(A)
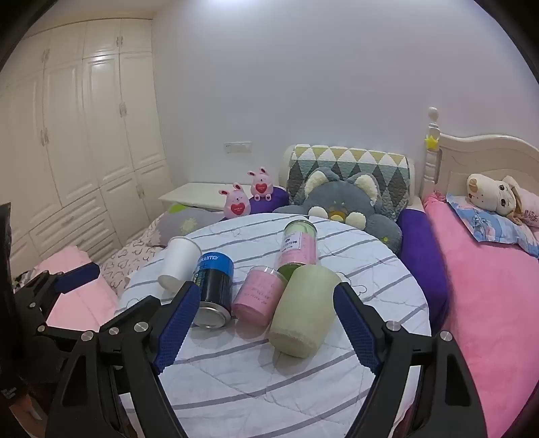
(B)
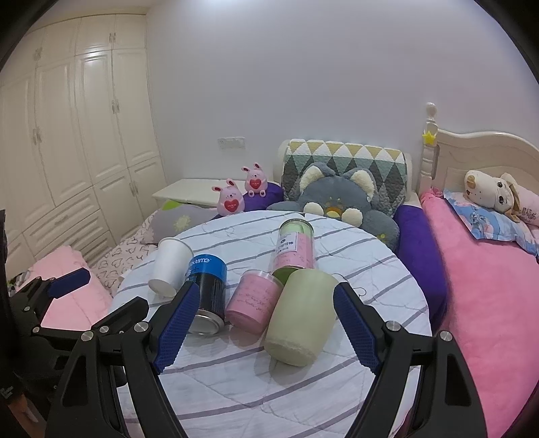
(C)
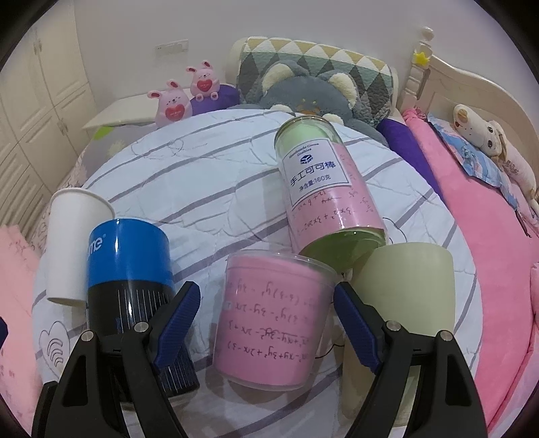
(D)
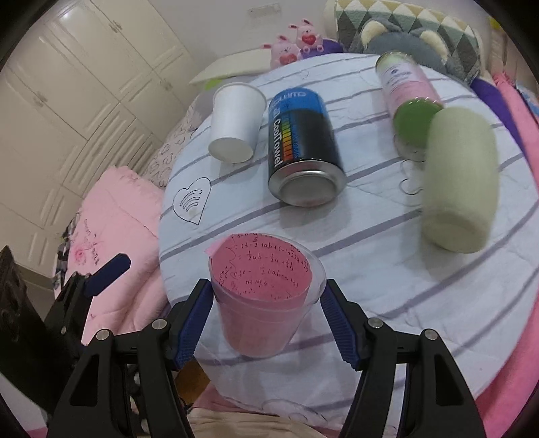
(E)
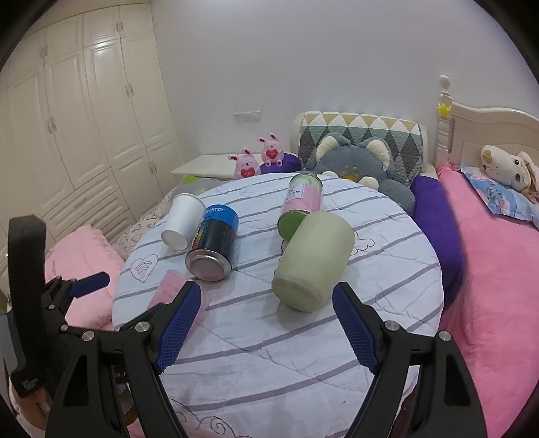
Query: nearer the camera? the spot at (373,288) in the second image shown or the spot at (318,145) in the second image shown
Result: Of the spot at (373,288) in the second image shown and the spot at (318,145) in the second image shown, the shallower in depth is the spot at (373,288) in the second image shown.
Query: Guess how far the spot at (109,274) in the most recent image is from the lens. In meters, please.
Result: From where the picture was taken, the spot at (109,274) in the most recent image is about 0.628 m away.
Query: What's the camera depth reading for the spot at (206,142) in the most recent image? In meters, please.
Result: The spot at (206,142) in the most recent image sits 1.746 m from the camera.
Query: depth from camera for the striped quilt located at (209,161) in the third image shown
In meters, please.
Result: The camera sees the striped quilt located at (209,161) in the third image shown at a depth of 0.224 m.
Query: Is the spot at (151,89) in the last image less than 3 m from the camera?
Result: Yep
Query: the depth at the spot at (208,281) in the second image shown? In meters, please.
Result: By my estimate, the spot at (208,281) in the second image shown is 0.271 m from the camera.
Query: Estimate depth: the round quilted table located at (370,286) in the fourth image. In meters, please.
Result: The distance between the lens and the round quilted table located at (370,286) in the fourth image is 0.141 m.
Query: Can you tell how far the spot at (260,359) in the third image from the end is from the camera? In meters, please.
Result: From the lens, the spot at (260,359) in the third image from the end is about 0.082 m away.
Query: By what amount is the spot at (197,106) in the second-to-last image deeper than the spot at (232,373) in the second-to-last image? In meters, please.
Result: Seen from the camera, the spot at (197,106) in the second-to-last image lies further off than the spot at (232,373) in the second-to-last image by about 0.921 m.
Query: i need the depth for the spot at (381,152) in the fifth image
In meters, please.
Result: Along the camera's viewing axis, the spot at (381,152) in the fifth image is 0.770 m out.
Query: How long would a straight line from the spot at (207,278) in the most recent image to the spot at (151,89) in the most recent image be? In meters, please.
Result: Taking depth into account, the spot at (207,278) in the most recent image and the spot at (151,89) in the most recent image are 2.115 m apart.
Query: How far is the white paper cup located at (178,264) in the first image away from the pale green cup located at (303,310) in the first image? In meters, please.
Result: The direct distance between the white paper cup located at (178,264) in the first image and the pale green cup located at (303,310) in the first image works out to 0.225 m.
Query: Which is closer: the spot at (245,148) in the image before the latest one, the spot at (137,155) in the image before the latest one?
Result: Between the spot at (245,148) in the image before the latest one and the spot at (137,155) in the image before the latest one, the one more in the foreground is the spot at (245,148) in the image before the latest one.
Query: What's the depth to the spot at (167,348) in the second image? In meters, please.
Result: From where the picture was taken, the spot at (167,348) in the second image is about 0.069 m away.
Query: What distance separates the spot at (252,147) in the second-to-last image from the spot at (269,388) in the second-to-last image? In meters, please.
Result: The actual distance between the spot at (252,147) in the second-to-last image and the spot at (269,388) in the second-to-last image is close to 0.238 m.
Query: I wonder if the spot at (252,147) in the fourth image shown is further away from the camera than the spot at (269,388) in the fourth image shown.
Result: Yep
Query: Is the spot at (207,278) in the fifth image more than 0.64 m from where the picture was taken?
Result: Nope
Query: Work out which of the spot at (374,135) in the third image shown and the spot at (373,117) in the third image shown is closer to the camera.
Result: Comparing the spot at (374,135) in the third image shown and the spot at (373,117) in the third image shown, the smaller distance from the camera belongs to the spot at (374,135) in the third image shown.
